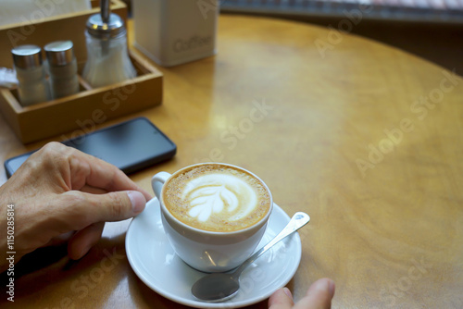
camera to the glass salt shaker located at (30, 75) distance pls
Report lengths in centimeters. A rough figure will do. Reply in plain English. The estimated depth of the glass salt shaker located at (30, 75) from the camera is 68 cm.
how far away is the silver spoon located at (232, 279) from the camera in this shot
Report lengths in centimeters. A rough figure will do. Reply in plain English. The depth of the silver spoon located at (232, 279) is 53 cm.
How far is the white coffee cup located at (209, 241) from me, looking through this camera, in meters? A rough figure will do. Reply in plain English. The depth of the white coffee cup located at (209, 241) is 0.51 m.
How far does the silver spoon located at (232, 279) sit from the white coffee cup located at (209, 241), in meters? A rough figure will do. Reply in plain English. From the white coffee cup located at (209, 241) to the silver spoon located at (232, 279) it is 0.04 m.
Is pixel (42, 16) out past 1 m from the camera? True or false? False
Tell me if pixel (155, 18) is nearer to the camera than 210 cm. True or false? True
